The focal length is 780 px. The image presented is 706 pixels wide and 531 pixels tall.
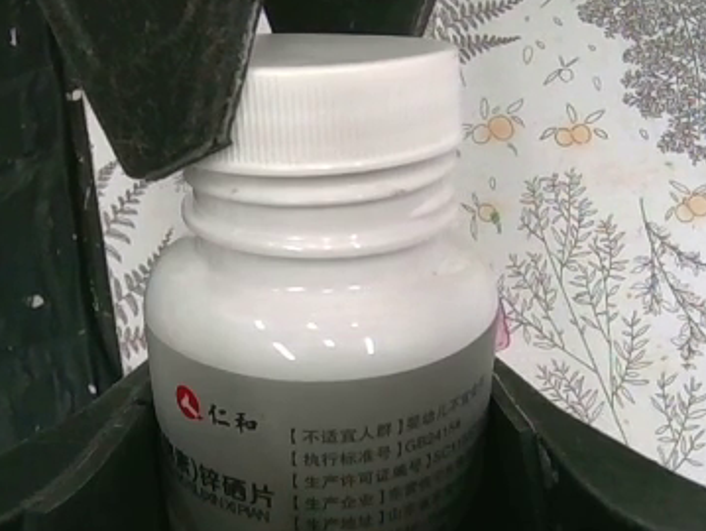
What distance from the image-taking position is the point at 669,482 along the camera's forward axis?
8.5 centimetres

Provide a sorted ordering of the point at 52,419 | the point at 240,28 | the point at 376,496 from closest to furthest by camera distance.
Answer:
the point at 240,28, the point at 376,496, the point at 52,419

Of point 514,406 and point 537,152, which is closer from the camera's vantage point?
point 514,406

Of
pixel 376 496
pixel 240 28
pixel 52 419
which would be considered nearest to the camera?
pixel 240 28

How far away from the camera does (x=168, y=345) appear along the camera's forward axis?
100 millimetres

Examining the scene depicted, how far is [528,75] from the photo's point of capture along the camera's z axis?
0.37 meters

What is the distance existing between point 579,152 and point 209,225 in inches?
11.58

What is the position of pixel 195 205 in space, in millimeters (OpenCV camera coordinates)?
(-20, -8, 97)

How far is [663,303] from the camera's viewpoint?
0.34 meters

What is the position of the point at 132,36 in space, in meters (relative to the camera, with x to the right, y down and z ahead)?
(-0.023, -0.024, 0.080)

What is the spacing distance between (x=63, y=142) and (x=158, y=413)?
0.32 meters

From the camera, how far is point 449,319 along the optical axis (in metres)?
0.10

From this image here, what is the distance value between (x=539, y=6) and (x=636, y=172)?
0.10 metres

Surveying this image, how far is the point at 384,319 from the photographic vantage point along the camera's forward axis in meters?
0.09

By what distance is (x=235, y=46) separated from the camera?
7.9cm

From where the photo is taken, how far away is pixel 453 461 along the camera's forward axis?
0.344ft

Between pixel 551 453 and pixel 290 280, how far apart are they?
0.123ft

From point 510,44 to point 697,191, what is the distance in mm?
111

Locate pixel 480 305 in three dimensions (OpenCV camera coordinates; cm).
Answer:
(1.7, 0.5, 10.3)

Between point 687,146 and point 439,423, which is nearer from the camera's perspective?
point 439,423

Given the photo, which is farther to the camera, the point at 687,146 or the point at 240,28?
the point at 687,146

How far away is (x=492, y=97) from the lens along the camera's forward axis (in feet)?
1.21

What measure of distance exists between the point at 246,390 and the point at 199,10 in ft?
0.14
